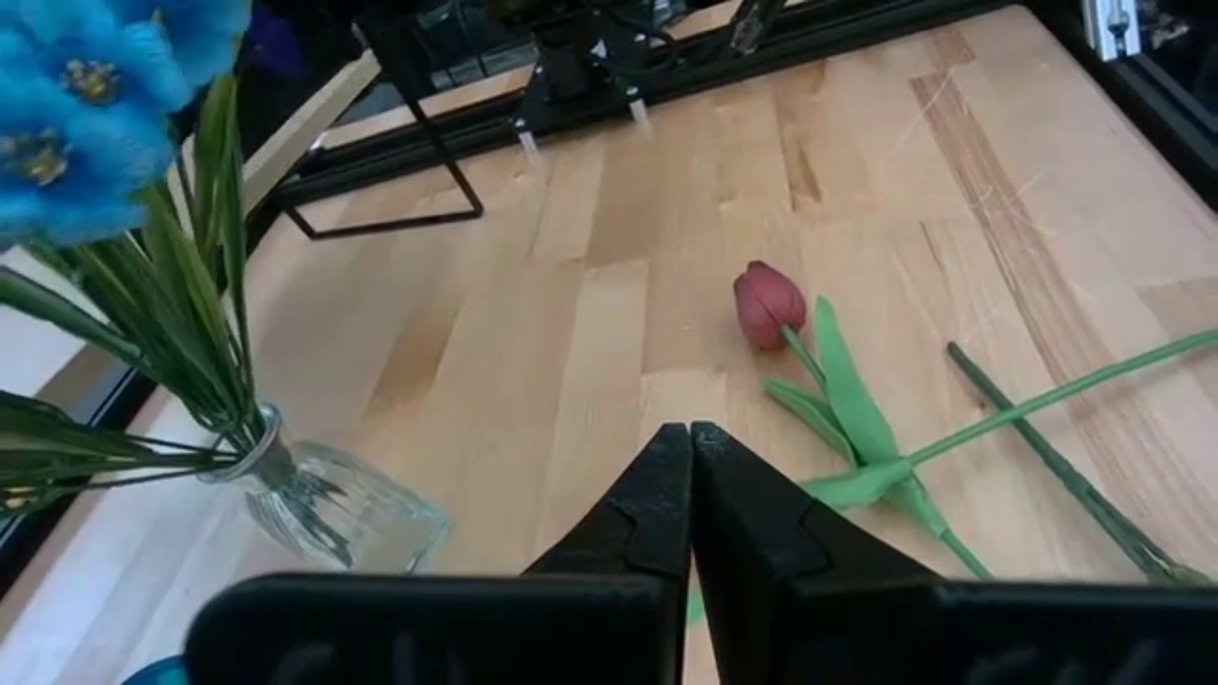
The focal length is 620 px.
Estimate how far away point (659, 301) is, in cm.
37.8
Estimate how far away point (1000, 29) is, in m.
0.449
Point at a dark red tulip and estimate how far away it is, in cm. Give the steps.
Location: (771, 307)
Opposite edges: (735, 279), (786, 326)
Apparent size = sqrt((786 - 735)**2 + (326 - 279)**2) = 69 px
Actual size ~ 3.7 cm
Distance from the camera = focal length * actual size / apparent size = 620 * 3.7 / 69 = 33.2 cm
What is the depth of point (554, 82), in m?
0.548
